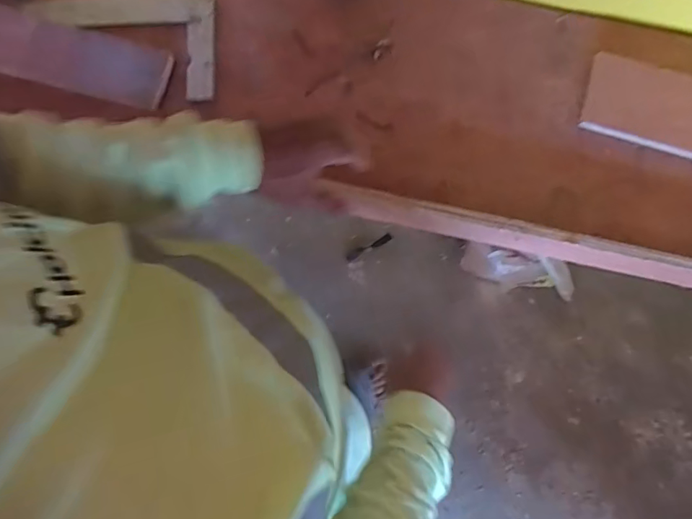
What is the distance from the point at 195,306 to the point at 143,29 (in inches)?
20.15

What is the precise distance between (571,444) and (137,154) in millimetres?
1304

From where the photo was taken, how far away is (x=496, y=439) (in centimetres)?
131.1

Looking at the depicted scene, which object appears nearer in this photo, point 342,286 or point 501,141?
point 501,141

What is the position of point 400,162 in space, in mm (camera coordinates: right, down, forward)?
(75, -128, 675)

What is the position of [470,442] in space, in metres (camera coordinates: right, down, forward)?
(0.326, 0.472, 1.314)

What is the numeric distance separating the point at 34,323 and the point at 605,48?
715 millimetres

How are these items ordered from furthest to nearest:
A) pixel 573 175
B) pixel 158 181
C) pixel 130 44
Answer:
pixel 130 44, pixel 573 175, pixel 158 181

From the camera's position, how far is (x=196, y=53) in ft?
2.31

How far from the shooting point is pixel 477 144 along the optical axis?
669 mm

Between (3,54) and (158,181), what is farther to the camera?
(3,54)

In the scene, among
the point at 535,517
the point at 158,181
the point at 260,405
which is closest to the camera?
the point at 260,405

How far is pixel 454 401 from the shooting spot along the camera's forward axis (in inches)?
52.56

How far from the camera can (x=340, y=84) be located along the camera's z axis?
68.4 centimetres

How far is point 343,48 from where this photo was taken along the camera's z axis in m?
0.69

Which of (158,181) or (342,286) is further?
(342,286)

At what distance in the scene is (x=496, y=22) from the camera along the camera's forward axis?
0.67 meters

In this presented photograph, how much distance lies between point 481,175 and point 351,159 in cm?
21.6

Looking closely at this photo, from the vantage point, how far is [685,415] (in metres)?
1.27

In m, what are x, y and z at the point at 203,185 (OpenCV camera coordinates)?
(-0.126, -0.067, 0.481)

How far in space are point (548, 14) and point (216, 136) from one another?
482 mm

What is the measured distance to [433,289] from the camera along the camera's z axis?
139.3 cm

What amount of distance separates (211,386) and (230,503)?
80 mm
